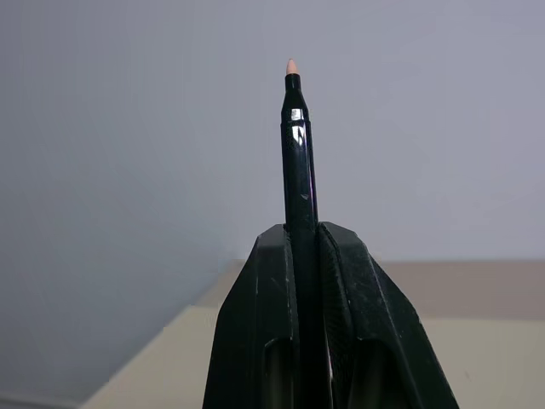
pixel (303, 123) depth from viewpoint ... 102 mm
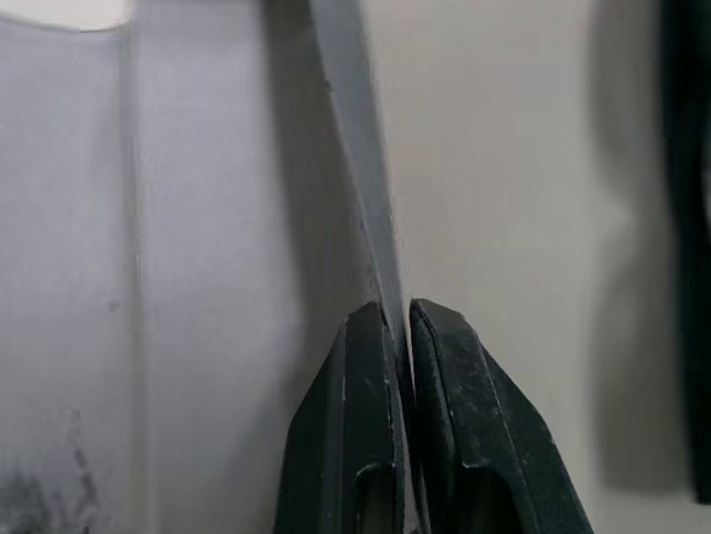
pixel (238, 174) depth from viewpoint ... 115 mm
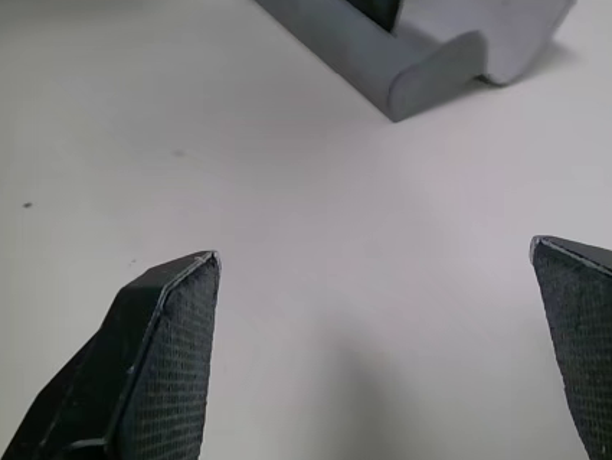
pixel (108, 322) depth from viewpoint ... 72 mm
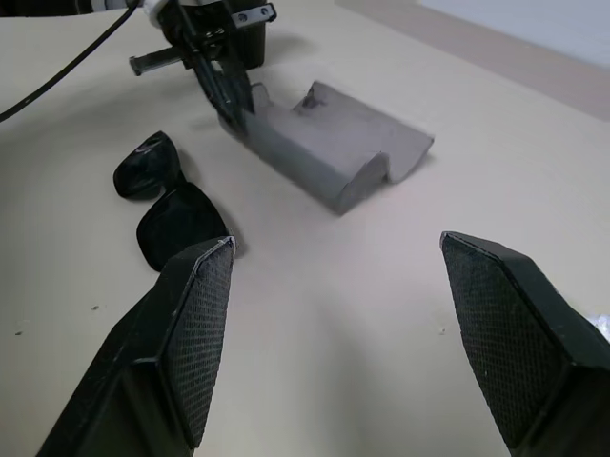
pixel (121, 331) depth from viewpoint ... 62 mm
